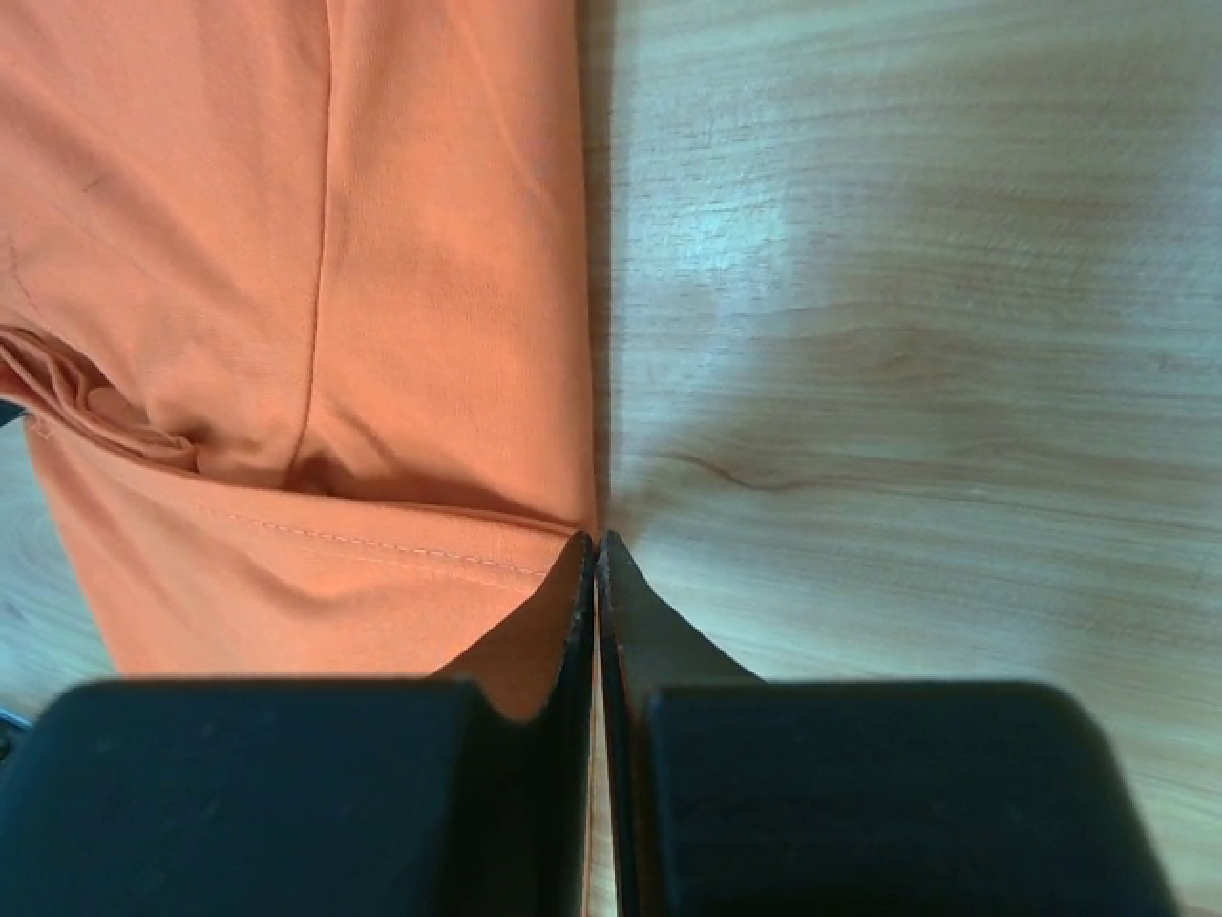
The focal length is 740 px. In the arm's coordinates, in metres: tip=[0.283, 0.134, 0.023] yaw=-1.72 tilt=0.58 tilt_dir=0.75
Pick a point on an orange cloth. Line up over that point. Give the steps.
Orange cloth: at (294, 348)
Spot straight below the gripper: (619, 530)
Error right in the picture: about -0.073 m
Error up in the picture: about 0.031 m
Picture right, in the arm's axes = (cos(yaw), sin(yaw)) = (cos(-1.72), sin(-1.72)) = (-0.149, -0.989)
Picture up, in the arm's axes = (-sin(yaw), cos(yaw)) = (0.989, -0.149)
Move = error right * picture right + error up * picture up = -0.073 * (-0.149, -0.989) + 0.031 * (0.989, -0.149) = (0.042, 0.068) m
New position = tip + move = (0.283, 0.134) + (0.042, 0.068) = (0.325, 0.202) m
Length of the move = sqrt(0.042^2 + 0.068^2) = 0.080 m
Already lined up (within 0.02 m)? 0.080 >= 0.02, so no
